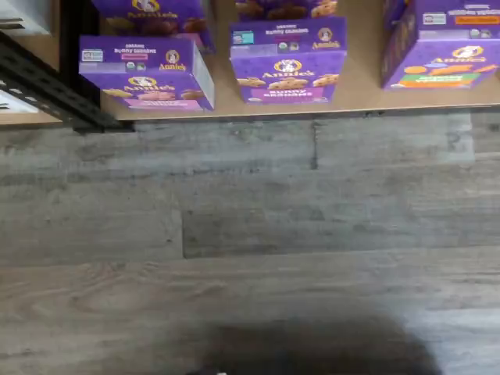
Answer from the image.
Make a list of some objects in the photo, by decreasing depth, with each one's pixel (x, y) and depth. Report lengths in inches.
1. white box: [8, 104], 28.1 in
2. purple cracker box: [193, 19], 25.3 in
3. black metal shelf rack: [63, 94], 24.7 in
4. purple cracker box: [301, 61], 22.7 in
5. purple cracker box: [155, 73], 22.4 in
6. purple cracker box: [443, 44], 22.1 in

